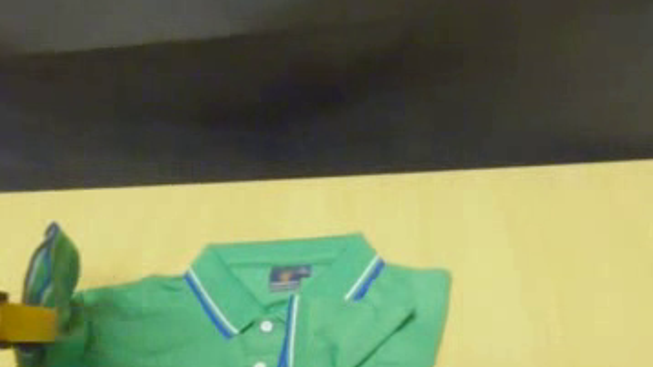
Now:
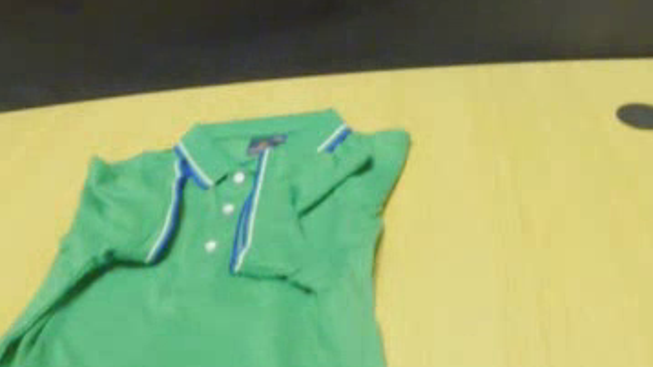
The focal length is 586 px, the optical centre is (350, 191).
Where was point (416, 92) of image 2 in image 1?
[447, 203]
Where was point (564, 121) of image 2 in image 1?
[608, 246]
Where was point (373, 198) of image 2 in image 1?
[420, 360]
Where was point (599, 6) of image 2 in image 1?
[642, 103]
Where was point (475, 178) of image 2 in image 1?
[524, 327]
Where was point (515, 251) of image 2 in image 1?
out of view
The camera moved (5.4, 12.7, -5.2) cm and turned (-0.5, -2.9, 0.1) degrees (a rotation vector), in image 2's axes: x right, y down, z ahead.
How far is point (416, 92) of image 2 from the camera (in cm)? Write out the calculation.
Same point in image 1: (447, 203)
Lens distortion: too large to triangulate
Estimated depth ≈ 61.8 cm
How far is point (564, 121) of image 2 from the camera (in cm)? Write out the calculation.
Same point in image 1: (608, 246)
Lens distortion: too large to triangulate
Estimated depth ≈ 52.9 cm
